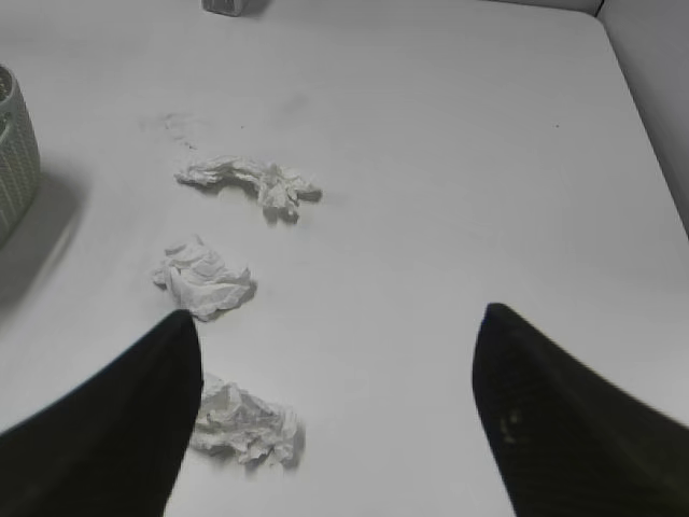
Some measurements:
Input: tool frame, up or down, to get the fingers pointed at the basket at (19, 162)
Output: Go down.
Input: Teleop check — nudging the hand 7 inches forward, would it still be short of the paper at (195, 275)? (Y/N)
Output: Y
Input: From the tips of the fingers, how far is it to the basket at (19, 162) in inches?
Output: 12 inches.
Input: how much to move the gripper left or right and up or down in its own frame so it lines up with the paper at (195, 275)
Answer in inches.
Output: Go 4 inches left and 4 inches down.
